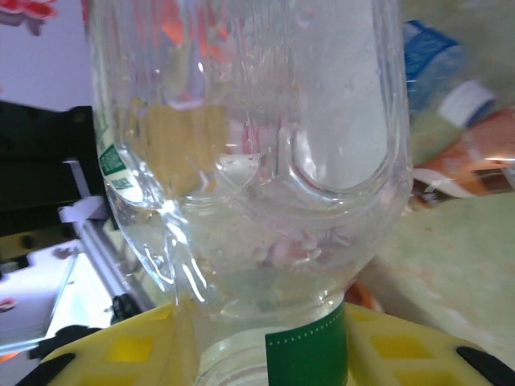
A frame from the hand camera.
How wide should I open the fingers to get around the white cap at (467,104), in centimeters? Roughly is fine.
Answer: 3
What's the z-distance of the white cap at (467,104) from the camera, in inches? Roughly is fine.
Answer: 9
